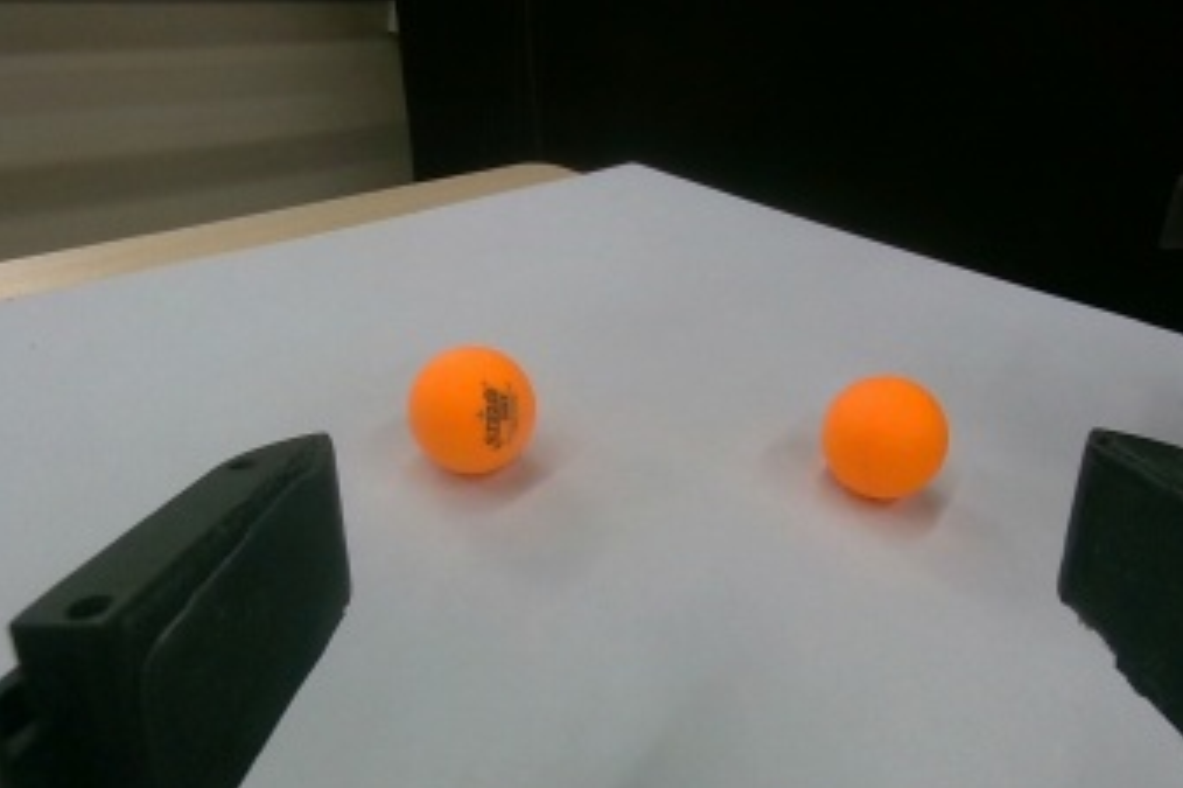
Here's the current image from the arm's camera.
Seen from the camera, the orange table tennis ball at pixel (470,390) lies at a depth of 9 inches.
